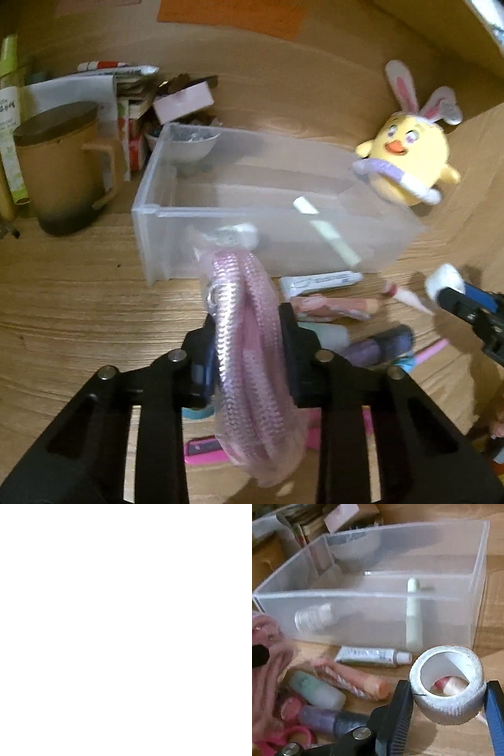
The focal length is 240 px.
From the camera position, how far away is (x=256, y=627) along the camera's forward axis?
21.3 centimetres

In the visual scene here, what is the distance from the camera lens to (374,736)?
0.08 meters

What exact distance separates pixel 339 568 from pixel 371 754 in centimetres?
35.7

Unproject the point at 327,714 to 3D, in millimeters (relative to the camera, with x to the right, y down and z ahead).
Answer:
(-42, 64, 177)

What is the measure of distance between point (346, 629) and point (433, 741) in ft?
0.44

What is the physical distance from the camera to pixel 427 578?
320mm

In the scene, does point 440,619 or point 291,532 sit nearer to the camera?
point 440,619

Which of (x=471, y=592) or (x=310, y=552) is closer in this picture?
(x=471, y=592)

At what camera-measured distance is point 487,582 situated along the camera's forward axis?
0.907 feet

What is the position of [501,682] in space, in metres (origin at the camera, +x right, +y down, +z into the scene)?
(0.096, 0.043, 0.171)

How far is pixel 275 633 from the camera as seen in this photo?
0.23 meters

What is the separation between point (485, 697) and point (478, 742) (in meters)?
0.06

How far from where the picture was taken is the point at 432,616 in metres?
0.18

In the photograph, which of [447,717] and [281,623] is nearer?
[447,717]

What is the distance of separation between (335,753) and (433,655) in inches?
2.81

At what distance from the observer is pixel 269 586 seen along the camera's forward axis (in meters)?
0.29

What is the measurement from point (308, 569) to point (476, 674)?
0.997 ft

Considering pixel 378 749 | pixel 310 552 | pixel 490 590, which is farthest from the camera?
pixel 310 552

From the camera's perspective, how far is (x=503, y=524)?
1.103ft

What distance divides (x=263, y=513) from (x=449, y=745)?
0.58m

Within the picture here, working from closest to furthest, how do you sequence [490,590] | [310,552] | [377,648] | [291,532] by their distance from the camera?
[377,648] → [490,590] → [310,552] → [291,532]

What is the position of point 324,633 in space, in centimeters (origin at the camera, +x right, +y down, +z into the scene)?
(-6.1, 0.4, 26.4)

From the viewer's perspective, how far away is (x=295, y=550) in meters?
0.40
